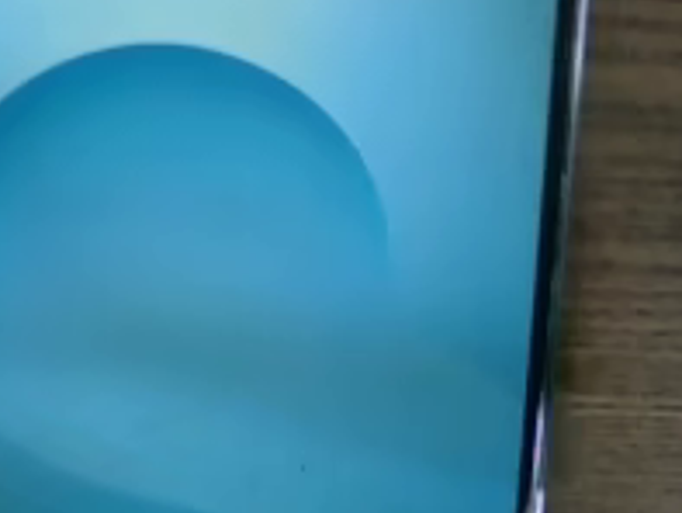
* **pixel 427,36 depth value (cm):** 9.8
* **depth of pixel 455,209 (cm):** 10.4
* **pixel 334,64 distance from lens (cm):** 9.7
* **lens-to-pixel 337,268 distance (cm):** 10.5
